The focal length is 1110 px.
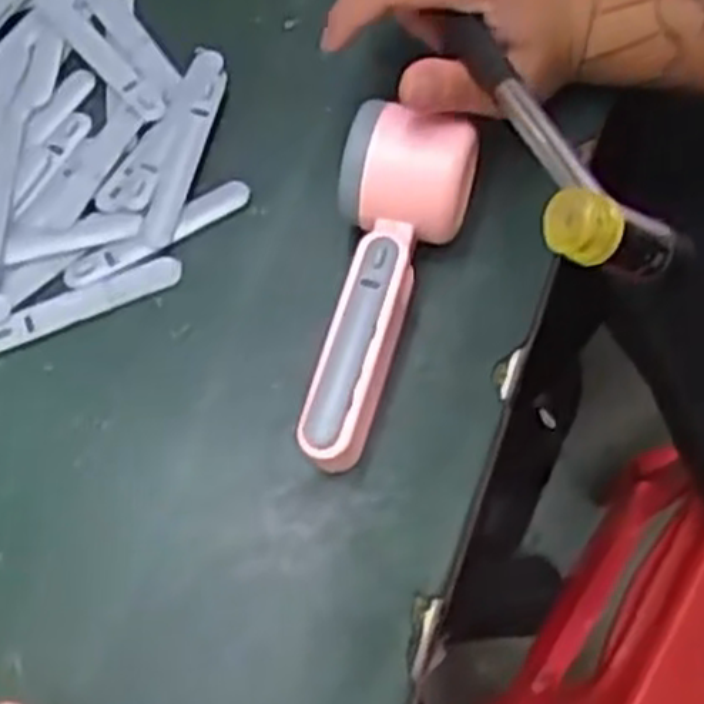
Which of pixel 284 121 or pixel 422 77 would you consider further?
pixel 284 121

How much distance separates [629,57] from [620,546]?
0.612m

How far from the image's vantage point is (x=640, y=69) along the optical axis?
510mm

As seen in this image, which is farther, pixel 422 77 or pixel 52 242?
pixel 52 242

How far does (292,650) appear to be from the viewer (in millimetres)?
479

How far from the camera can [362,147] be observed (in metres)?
0.508

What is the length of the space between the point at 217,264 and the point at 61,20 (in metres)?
0.157

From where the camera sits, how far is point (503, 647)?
3.858 feet

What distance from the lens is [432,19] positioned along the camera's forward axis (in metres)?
0.482

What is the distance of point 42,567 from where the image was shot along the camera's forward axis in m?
0.499

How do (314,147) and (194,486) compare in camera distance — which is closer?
(194,486)

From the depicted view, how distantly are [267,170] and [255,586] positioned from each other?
0.203 meters

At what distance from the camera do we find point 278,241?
0.543 metres

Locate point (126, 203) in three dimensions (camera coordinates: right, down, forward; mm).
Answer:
(-109, -72, 543)

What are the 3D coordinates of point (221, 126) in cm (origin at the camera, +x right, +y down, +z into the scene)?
(-6.6, -11.4, 56.0)

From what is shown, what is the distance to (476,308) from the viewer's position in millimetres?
521

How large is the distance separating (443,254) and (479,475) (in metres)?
0.105

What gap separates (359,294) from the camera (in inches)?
18.62

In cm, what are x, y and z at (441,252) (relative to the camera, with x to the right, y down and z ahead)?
(4.2, -4.7, 51.8)

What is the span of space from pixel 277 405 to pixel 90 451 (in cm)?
8.6

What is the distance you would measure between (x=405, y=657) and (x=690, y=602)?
283 mm
